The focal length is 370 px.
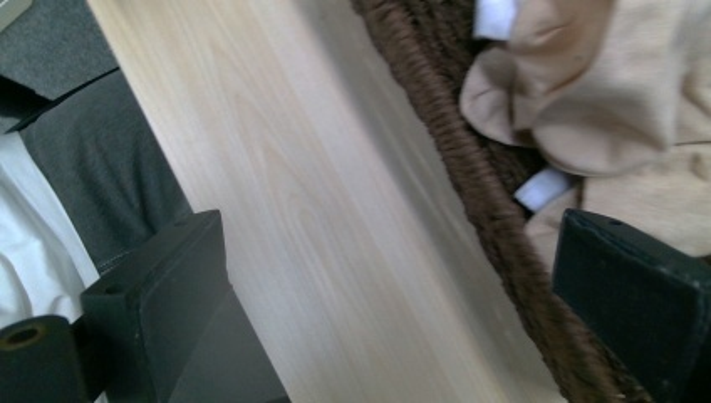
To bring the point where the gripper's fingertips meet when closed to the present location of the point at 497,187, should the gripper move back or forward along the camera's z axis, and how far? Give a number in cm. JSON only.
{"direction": "forward", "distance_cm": 1.9}

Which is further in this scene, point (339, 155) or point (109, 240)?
point (109, 240)

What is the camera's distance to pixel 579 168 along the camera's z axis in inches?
7.93

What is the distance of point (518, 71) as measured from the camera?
8.33 inches

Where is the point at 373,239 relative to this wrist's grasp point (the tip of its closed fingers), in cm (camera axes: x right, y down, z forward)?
(0.4, 1.7, 13.7)

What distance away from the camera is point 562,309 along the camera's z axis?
12.7 cm

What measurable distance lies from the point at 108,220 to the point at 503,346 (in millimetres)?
375

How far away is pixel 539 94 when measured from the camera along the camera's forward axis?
0.203m

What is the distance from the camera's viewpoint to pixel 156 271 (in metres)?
0.066

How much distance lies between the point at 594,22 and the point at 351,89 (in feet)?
0.459

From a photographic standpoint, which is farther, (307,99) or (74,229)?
(74,229)

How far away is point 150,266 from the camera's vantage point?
6.7 centimetres

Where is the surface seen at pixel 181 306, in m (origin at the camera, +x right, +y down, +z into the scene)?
(-0.035, 0.021, 0.073)

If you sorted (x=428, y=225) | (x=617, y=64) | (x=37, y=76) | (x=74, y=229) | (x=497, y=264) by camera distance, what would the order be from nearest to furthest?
(x=617, y=64)
(x=497, y=264)
(x=428, y=225)
(x=74, y=229)
(x=37, y=76)

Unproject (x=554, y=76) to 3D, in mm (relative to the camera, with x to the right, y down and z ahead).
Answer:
(109, -68, 196)

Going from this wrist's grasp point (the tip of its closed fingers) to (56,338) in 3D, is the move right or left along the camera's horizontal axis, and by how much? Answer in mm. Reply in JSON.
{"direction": "left", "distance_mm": 52}

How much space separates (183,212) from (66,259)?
113 mm

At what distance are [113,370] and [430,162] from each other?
0.688 feet

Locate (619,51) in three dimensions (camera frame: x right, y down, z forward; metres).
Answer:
(0.127, -0.072, 0.172)

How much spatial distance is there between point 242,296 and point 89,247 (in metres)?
0.201

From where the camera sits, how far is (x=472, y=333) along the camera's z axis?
24.3 centimetres

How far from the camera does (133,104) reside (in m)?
0.360

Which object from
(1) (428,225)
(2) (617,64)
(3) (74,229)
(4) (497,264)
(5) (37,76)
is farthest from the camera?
(5) (37,76)

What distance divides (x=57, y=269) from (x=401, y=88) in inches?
13.53

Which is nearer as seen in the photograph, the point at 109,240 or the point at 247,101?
the point at 247,101

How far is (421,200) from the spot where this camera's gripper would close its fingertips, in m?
0.137

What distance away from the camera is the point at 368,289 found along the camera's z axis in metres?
0.252
